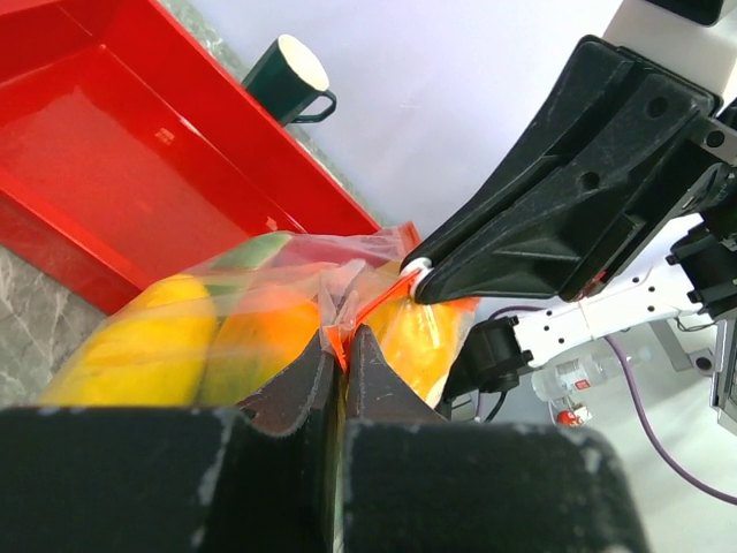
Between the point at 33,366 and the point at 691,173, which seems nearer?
the point at 691,173

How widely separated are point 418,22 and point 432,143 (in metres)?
0.180

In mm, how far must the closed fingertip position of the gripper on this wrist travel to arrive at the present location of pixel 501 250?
78

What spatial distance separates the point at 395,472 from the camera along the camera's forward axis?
0.102ft

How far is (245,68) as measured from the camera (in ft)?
2.265

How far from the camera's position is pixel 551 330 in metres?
0.539

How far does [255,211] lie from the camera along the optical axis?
533 millimetres

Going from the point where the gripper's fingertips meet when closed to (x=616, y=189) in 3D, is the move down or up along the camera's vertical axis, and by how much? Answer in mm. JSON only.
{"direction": "up", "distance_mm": 54}

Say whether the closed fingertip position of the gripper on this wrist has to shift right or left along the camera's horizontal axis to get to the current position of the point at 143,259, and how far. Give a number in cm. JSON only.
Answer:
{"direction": "left", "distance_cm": 18.9}

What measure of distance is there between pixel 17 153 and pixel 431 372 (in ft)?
1.211

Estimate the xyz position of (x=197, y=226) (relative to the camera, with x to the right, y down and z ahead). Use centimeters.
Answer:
(-17.2, -5.4, 45.5)

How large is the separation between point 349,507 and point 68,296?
1.235 feet

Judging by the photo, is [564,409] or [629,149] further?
[564,409]

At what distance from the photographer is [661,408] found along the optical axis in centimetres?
94.2

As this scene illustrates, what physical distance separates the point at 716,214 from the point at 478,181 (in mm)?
525

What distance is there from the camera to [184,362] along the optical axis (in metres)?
0.181

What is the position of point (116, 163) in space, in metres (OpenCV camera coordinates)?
(-0.234, -0.109, 0.418)

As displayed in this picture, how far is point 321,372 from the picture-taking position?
0.100 meters

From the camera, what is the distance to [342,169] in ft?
2.627

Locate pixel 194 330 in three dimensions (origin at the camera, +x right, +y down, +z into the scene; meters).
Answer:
(-0.073, 0.021, 0.190)

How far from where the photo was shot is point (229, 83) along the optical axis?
18.97 inches

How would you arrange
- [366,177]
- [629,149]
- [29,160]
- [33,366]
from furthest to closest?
1. [366,177]
2. [29,160]
3. [33,366]
4. [629,149]

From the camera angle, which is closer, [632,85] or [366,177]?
[632,85]

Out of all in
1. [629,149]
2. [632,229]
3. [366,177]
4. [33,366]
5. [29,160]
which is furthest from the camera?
[366,177]

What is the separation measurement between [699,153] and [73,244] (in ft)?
1.080

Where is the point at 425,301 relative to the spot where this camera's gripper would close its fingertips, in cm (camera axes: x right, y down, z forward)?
(3.0, -0.9, 3.5)

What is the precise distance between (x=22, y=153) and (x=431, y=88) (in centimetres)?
54.2
